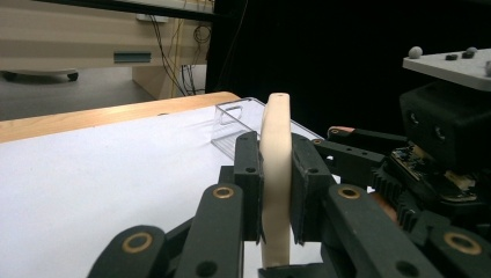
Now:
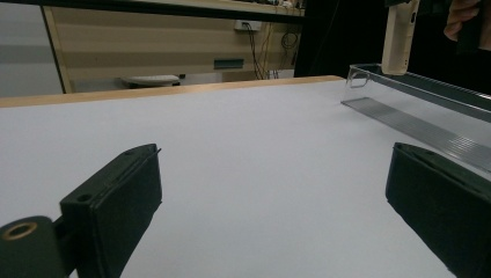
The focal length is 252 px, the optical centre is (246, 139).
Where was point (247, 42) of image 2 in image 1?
[152, 34]
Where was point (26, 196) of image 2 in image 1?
out of view
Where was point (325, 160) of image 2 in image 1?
hidden
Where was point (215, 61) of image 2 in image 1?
[116, 55]
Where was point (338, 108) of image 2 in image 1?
[207, 148]
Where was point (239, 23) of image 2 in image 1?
[141, 14]
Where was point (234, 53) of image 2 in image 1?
[138, 46]
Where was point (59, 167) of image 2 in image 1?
out of view
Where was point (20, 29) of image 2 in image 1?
out of view
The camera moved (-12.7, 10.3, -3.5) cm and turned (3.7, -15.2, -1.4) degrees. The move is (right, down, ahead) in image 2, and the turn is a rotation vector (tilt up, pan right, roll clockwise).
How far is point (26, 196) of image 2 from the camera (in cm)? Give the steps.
Same point in image 1: out of view, so can't triangulate
Depth ≈ 20.7 cm
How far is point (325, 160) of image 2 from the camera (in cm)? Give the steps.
Same point in image 1: hidden, so can't triangulate
Depth ≈ 30.6 cm
